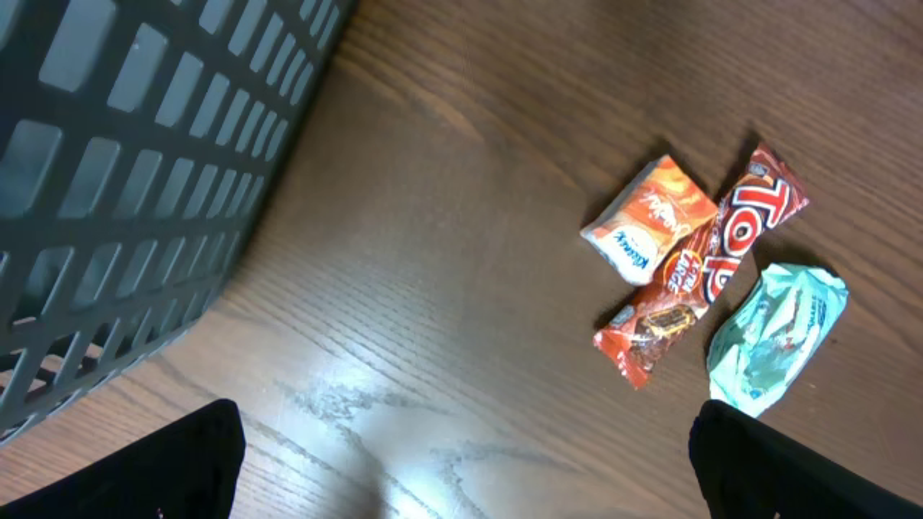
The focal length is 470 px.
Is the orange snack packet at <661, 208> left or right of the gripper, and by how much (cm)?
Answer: 12.5 centimeters right
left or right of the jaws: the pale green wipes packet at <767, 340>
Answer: right
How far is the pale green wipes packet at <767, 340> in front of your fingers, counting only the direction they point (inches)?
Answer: 7.1 inches
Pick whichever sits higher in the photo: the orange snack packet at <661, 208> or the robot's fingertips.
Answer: the orange snack packet at <661, 208>
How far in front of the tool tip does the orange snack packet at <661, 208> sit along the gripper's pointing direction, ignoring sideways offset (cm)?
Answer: 20.9 centimeters
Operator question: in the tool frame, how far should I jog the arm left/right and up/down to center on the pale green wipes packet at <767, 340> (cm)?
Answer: 20.0 centimeters right, then 10.9 centimeters down
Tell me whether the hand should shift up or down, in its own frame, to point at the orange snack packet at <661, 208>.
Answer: down
